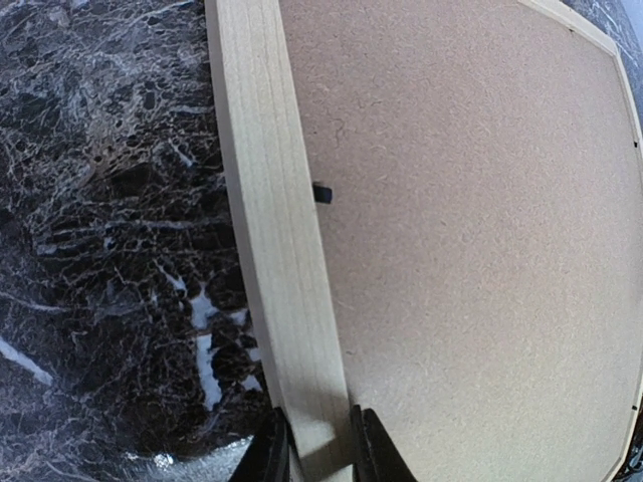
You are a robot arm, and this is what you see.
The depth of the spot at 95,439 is 0.085 m.
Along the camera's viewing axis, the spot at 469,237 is 0.119 m out.
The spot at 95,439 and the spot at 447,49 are 0.197 m apart.
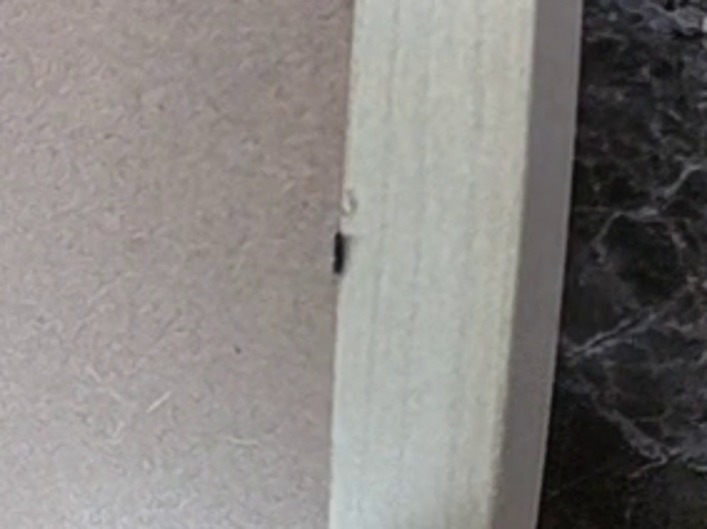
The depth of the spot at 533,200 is 0.082 m.
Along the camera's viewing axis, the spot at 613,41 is 0.095 m out.
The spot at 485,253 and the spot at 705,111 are 0.034 m apart.
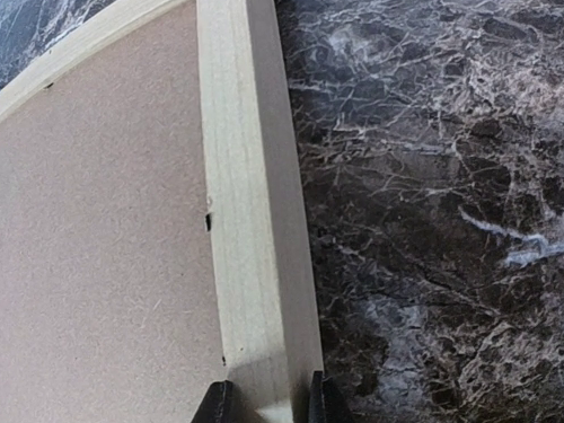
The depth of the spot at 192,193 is 0.120 m.
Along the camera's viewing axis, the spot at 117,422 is 0.128 m out.
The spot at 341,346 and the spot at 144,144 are 0.094 m apart.
